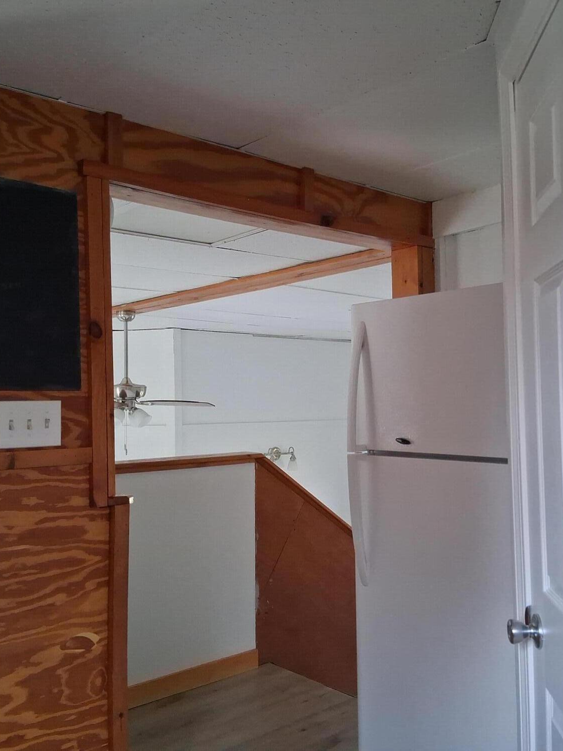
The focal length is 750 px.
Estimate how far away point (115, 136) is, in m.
2.114
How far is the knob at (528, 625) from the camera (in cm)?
146.9
